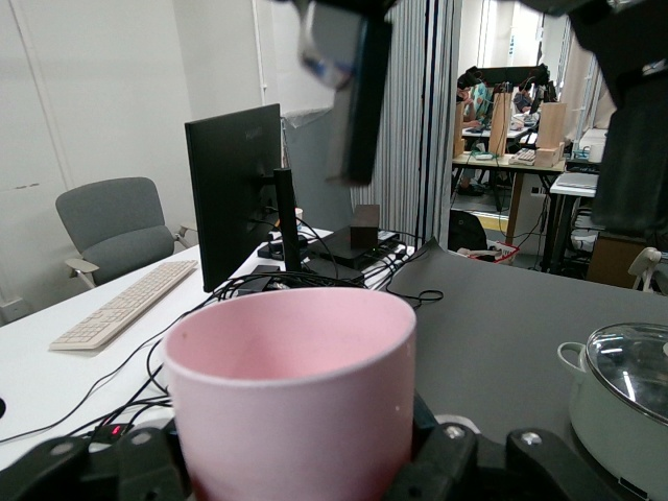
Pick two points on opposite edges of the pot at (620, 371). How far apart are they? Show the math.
Physical size ≈ 20.9 cm
Opposite edges: (612, 326), (612, 473)
Size in the image = 473 − 326 = 147 px
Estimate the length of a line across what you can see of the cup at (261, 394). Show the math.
Physical size ≈ 6.2 cm
Opposite edges: (171, 394), (412, 394)
Size in the image = 412 − 171 = 241 px
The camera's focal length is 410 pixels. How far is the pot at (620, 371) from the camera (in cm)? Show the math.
Depth = focal length × physical size ÷ size in the image = 410 × 20.9 ÷ 147 = 58.3 cm
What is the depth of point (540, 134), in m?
2.400
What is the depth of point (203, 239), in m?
0.745
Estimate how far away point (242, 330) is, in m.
0.141
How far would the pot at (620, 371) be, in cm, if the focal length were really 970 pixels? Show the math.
Depth = focal length × physical size ÷ size in the image = 970 × 20.9 ÷ 147 = 137.9 cm
